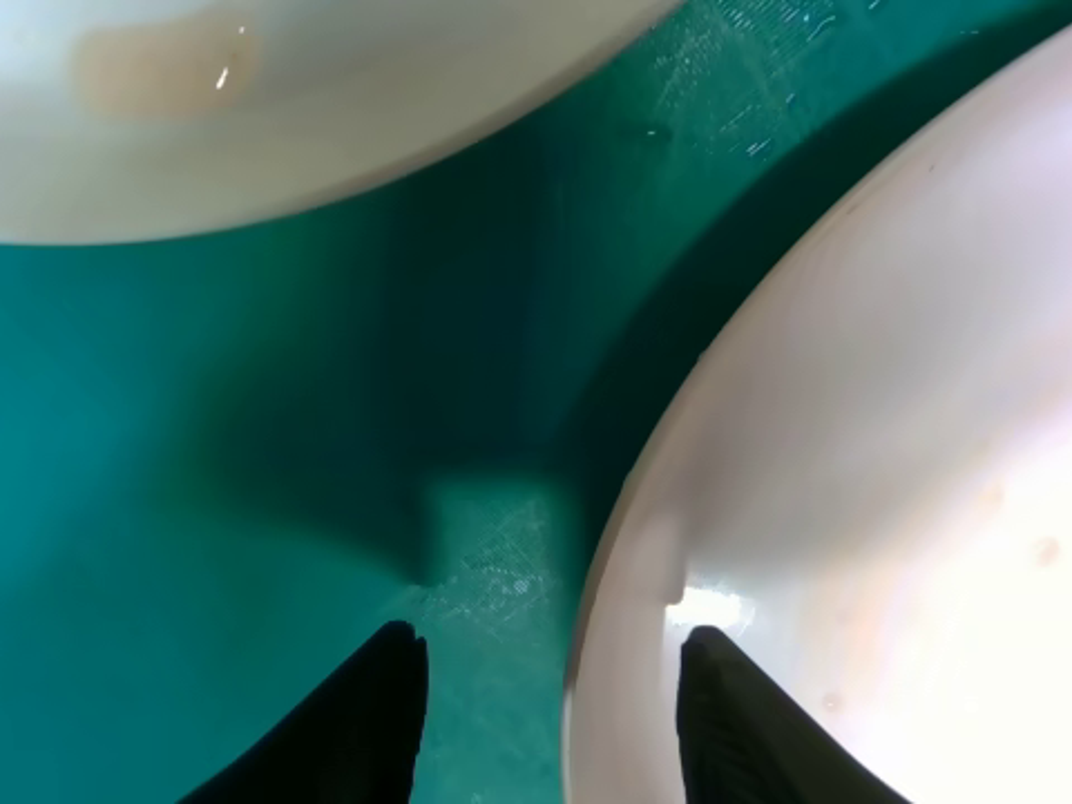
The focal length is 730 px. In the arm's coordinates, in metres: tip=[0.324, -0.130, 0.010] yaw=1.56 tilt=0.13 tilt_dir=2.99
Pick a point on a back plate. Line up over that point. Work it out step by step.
Back plate: at (237, 90)
Where the gripper would land: (545, 600)
Error right in the image ≈ -0.035 m
Error up in the image ≈ 0.070 m
Image right, in the arm's axes = (cos(yaw), sin(yaw)) = (cos(1.56), sin(1.56)) = (0.011, 1.000)
Image up, in the arm's axes = (-sin(yaw), cos(yaw)) = (-1.000, 0.011)
Move = error right · image right + error up · image up = -0.035 · (0.011, 1.000) + 0.070 · (-1.000, 0.011) = (-0.070, -0.034) m
Target = tip + move = (0.324, -0.130) + (-0.070, -0.034) = (0.254, -0.164) m
Distance to move = √((-0.070)² + (-0.034)²) = 0.078 m
Already lined up (within 0.02 m)? 0.078 ≥ 0.02, so no
